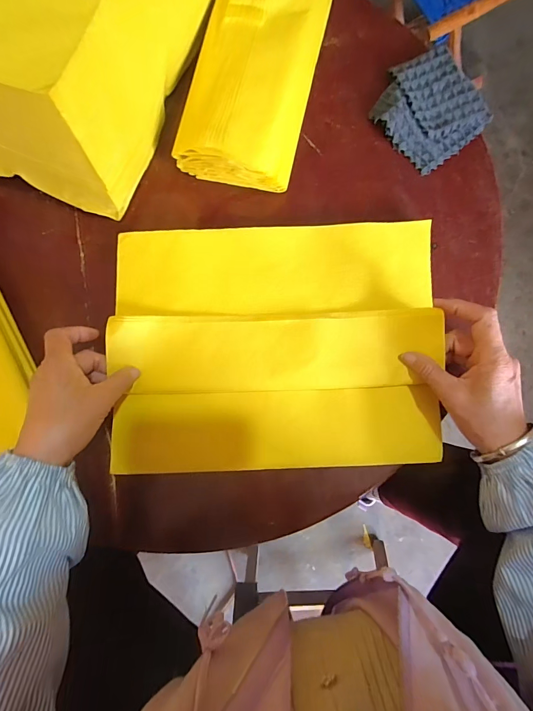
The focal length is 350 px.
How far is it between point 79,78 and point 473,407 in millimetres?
423

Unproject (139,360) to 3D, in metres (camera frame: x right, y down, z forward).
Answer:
(-0.135, 0.005, 0.369)

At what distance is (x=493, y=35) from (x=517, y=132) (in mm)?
309

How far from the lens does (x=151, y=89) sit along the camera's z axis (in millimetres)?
369

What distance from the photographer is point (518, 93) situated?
1.07 m

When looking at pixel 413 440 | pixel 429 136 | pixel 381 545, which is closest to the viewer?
pixel 413 440

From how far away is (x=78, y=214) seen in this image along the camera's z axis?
16.48 inches

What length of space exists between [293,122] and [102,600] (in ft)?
2.06

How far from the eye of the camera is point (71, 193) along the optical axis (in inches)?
15.54

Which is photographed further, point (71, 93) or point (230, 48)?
point (230, 48)

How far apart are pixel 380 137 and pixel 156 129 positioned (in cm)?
27.4

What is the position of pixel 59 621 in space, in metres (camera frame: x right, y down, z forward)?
(-0.166, 0.214, 0.278)

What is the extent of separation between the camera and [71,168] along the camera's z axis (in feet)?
1.08

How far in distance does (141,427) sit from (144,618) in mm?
283

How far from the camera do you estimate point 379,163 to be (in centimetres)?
43.1

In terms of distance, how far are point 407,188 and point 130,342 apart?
1.236 feet

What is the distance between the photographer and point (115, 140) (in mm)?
338

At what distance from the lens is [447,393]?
33.1 centimetres

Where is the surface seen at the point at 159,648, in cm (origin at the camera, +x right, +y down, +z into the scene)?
(-14.0, 38.2, 45.2)

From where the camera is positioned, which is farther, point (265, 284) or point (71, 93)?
point (265, 284)

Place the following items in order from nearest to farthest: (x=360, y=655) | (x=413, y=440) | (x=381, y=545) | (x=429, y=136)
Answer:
1. (x=360, y=655)
2. (x=413, y=440)
3. (x=429, y=136)
4. (x=381, y=545)

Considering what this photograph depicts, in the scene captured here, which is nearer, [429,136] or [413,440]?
[413,440]

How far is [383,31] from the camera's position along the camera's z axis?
0.46 meters
